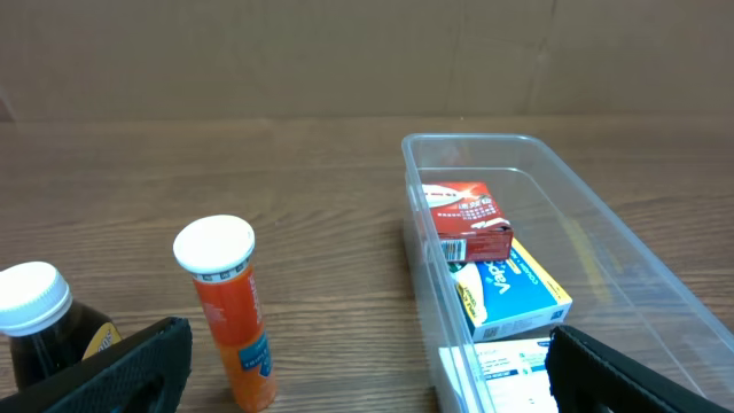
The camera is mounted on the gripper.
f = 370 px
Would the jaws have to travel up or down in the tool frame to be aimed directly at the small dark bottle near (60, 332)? Down
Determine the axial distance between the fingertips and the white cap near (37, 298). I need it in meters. 0.059 metres
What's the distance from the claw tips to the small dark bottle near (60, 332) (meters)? 0.171 metres
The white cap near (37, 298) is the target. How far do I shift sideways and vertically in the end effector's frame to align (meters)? Left by 0.147 metres, down by 0.037 metres
